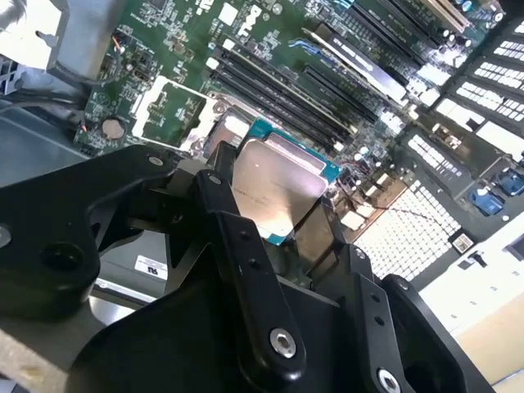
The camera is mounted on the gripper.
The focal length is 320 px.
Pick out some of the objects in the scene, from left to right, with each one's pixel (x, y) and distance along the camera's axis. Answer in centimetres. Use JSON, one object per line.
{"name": "green motherboard", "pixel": [180, 65], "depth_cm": 29.1}
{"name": "black RAM module", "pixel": [385, 84], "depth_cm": 23.9}

